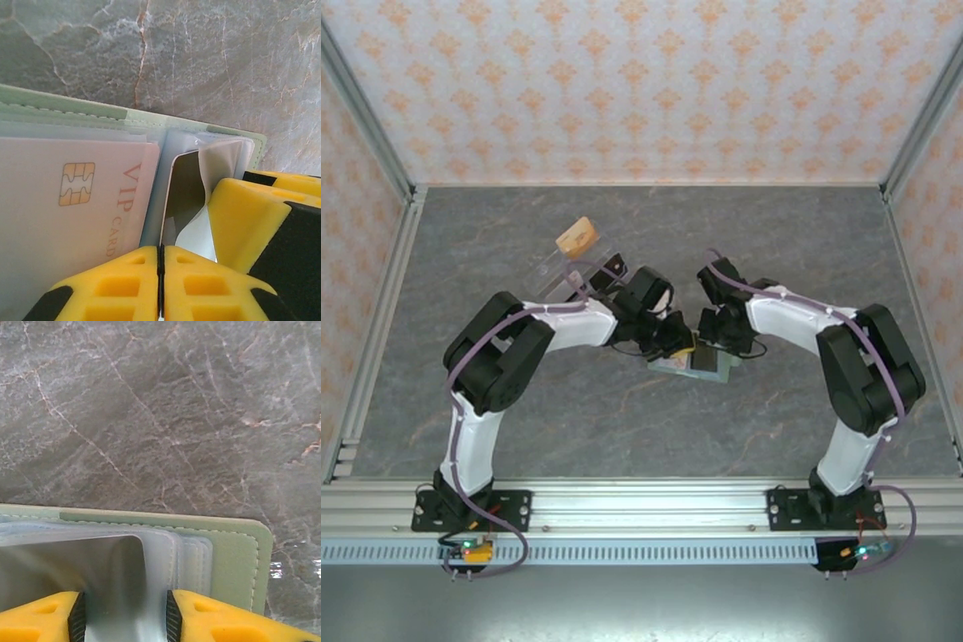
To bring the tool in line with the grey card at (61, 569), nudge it left.
